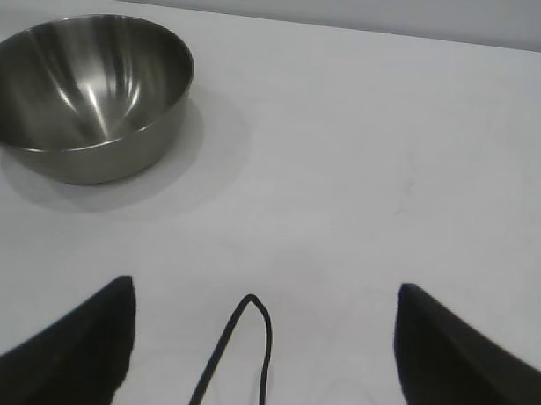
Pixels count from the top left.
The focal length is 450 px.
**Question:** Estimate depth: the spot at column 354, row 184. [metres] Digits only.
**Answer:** 0.36

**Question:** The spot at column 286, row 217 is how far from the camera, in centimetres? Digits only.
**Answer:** 34

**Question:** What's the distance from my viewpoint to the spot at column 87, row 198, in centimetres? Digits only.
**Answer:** 34

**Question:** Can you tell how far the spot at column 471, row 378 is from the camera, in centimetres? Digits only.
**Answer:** 9

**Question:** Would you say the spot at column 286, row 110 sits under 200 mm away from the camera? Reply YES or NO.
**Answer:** NO.

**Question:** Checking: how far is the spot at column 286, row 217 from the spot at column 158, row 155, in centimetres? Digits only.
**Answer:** 11

